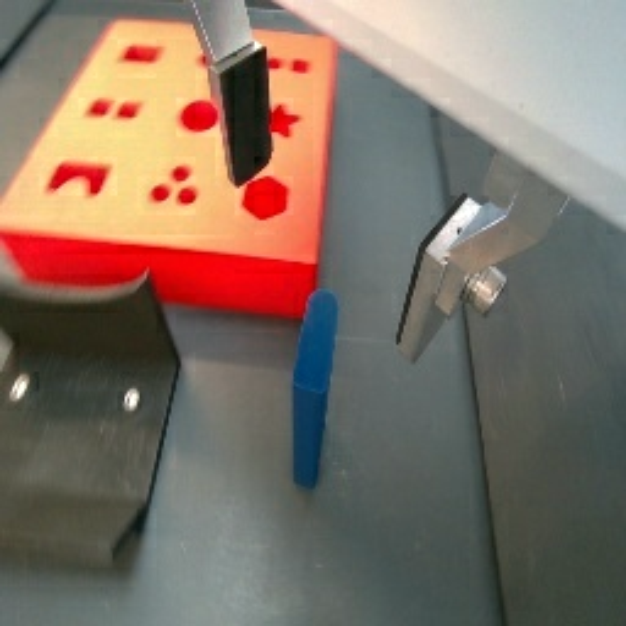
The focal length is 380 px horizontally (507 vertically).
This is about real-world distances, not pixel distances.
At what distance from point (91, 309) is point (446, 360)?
23.9 cm

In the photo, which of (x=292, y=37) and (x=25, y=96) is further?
(x=25, y=96)

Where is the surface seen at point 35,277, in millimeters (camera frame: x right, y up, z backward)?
(-207, 20, -289)

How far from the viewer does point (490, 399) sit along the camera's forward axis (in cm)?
24.9

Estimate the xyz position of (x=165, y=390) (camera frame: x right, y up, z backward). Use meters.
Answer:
(-0.095, -0.039, -0.256)

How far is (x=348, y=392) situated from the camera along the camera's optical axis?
26.6 cm

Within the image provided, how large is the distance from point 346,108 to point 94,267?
28.0cm

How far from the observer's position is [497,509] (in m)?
0.223

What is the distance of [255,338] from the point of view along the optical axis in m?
0.284

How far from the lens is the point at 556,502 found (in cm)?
20.2

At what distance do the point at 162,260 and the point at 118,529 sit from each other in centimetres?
13.0

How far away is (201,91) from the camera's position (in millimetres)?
335

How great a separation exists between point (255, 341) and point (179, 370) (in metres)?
0.056

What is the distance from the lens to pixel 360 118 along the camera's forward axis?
407mm

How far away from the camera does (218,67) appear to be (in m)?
0.131

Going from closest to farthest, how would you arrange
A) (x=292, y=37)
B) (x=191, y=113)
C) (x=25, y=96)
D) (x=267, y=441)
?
(x=267, y=441) → (x=191, y=113) → (x=292, y=37) → (x=25, y=96)

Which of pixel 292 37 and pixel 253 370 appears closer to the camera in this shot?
pixel 253 370

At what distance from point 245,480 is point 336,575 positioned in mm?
68

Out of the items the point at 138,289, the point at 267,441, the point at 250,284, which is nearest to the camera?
the point at 138,289

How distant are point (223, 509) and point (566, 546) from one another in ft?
0.610

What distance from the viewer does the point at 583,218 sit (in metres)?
0.243

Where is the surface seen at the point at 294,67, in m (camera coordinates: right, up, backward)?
(-0.011, 0.177, -0.365)
